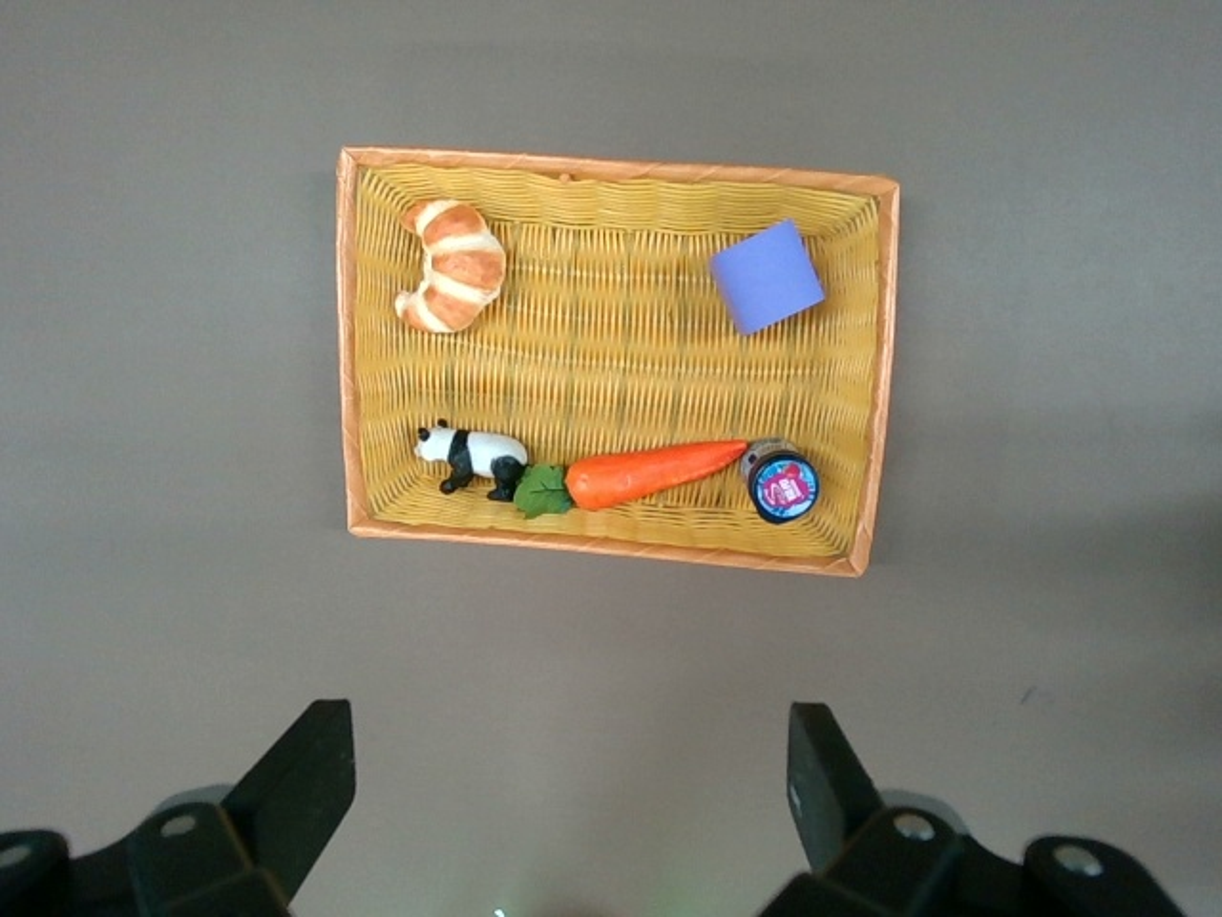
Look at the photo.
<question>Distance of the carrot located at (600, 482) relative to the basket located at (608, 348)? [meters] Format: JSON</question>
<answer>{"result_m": 0.108}</answer>
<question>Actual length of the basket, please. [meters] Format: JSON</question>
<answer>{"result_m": 0.400}</answer>
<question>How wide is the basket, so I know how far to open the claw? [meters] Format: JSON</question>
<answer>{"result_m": 0.281}</answer>
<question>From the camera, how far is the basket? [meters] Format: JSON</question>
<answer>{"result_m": 0.593}</answer>
